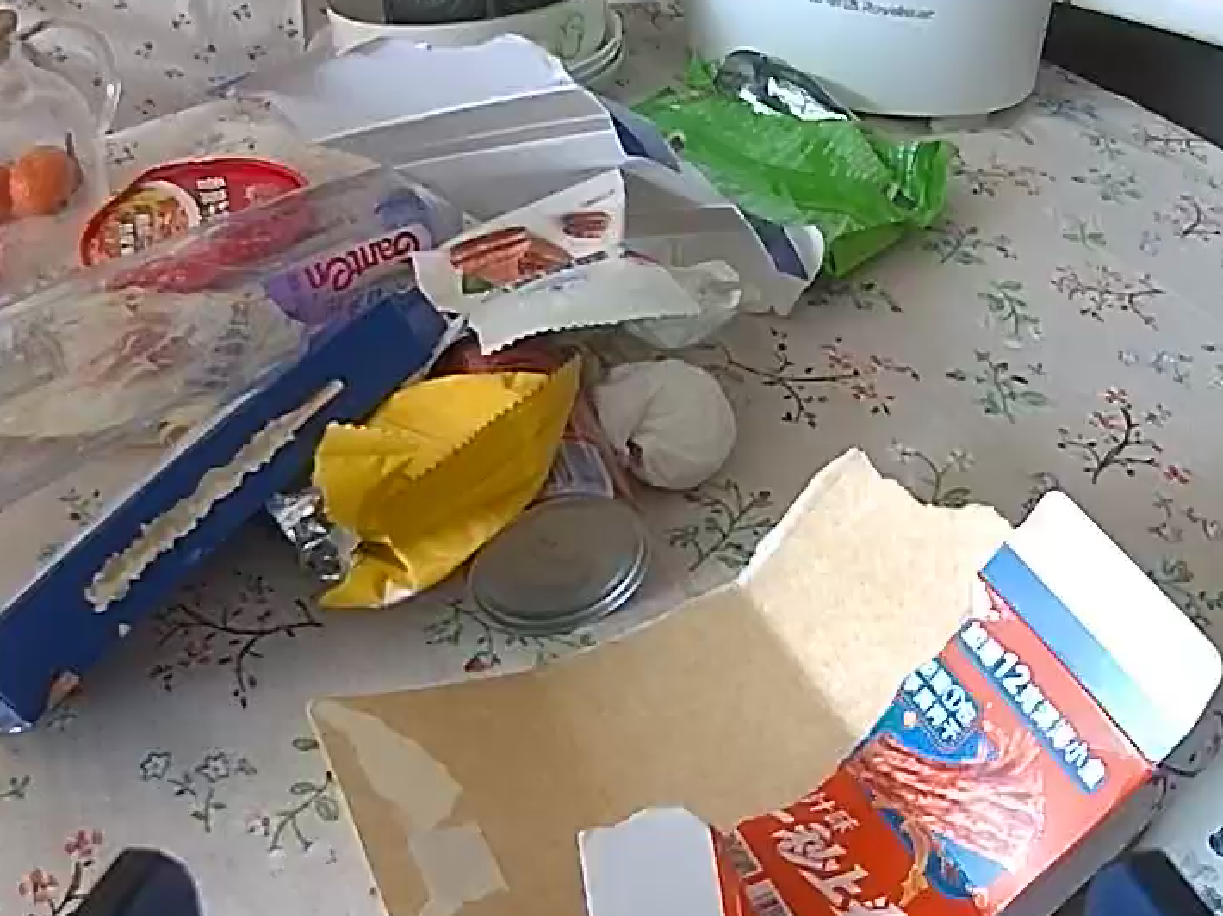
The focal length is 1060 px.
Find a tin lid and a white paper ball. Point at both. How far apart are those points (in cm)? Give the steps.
Tin lid: at (557, 563), depth ≈ 29.1 cm
White paper ball: at (669, 419), depth ≈ 32.9 cm
Difference across the image ≈ 5.5 cm
Depth difference = 32.9 - 29.1 = 3.8 cm
Total distance = sqrt(difference across the image^2 + depth difference^2) = sqrt(5.5^2 + 3.8^2) = 6.7 cm
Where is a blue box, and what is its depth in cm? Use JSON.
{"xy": [204, 512], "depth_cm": 25.1}
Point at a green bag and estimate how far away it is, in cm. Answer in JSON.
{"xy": [805, 162], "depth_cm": 48.3}
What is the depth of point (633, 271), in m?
0.315
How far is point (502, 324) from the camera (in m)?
0.298
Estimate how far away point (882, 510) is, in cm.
28.9
